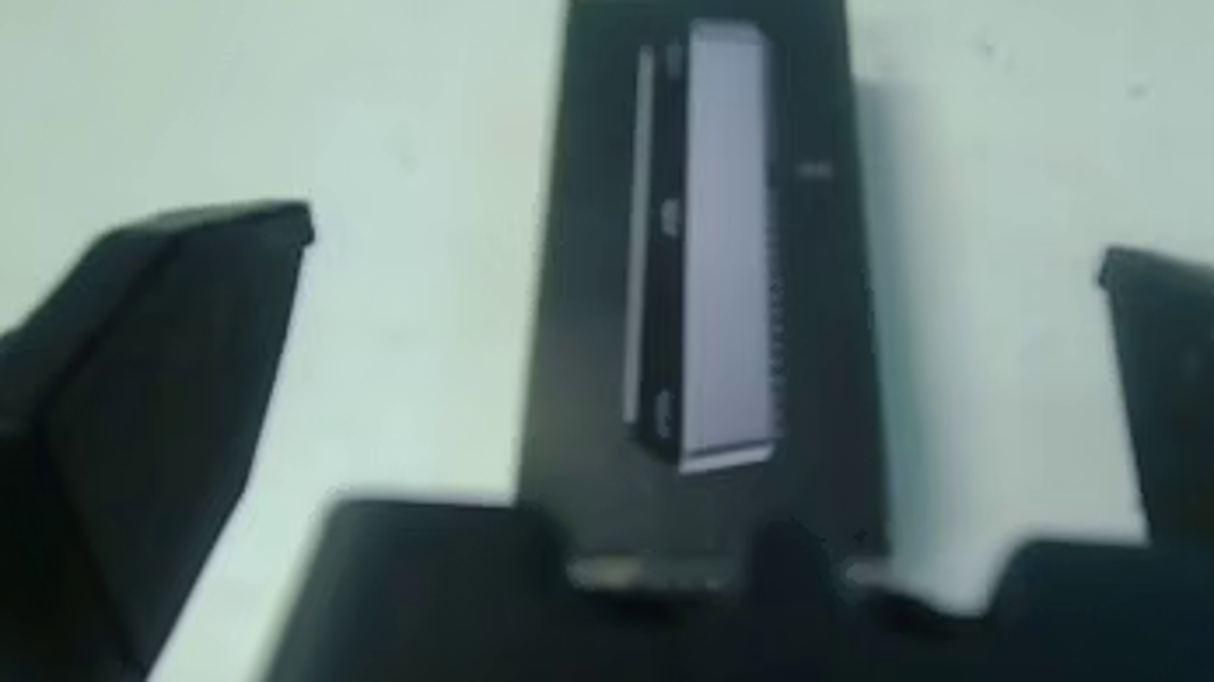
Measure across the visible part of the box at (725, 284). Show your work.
True size ≈ 5.5 cm
Opposite edges: (539, 295), (867, 276)
Apparent size = √((867 - 539)² + (295 - 276)²) = 329 px
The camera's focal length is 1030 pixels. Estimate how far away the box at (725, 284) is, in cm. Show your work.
Depth = focal length · true size / apparent size = 1030 · 5.5 / 329 = 17.2 cm
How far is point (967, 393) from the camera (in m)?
0.178
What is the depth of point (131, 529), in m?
0.082
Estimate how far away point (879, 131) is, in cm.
20.7
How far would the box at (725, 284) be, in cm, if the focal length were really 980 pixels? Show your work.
Depth = focal length · true size / apparent size = 980 · 5.5 / 329 = 16.4 cm
